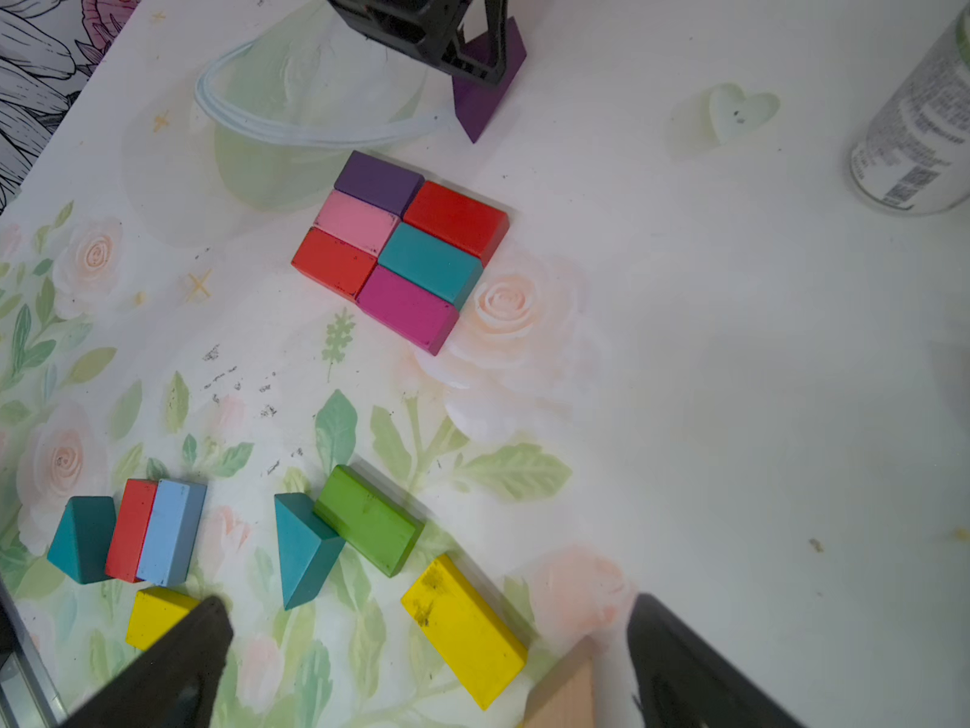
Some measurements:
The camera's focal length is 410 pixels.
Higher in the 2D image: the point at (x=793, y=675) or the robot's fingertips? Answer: The robot's fingertips.
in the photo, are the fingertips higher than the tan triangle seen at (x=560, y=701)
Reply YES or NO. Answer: YES.
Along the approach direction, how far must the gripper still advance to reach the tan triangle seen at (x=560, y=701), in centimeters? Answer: 3.3 cm.
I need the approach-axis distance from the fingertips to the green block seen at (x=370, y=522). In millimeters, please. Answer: 106 mm.
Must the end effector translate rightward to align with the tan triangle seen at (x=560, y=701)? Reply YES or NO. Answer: YES.
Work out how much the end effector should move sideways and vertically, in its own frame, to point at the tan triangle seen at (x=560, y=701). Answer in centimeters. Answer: 5.5 cm to the right; 9.8 cm down.
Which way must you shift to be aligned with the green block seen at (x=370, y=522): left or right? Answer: Left.
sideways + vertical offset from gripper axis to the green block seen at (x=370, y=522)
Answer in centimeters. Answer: 3.2 cm to the left; 7.8 cm down.
